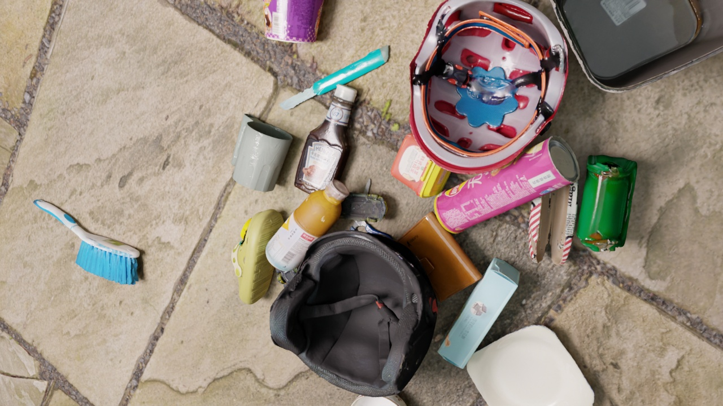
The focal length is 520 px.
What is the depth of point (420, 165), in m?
0.789
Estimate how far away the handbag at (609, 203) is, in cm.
72.9
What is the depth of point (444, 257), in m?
0.840
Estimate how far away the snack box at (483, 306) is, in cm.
83.9
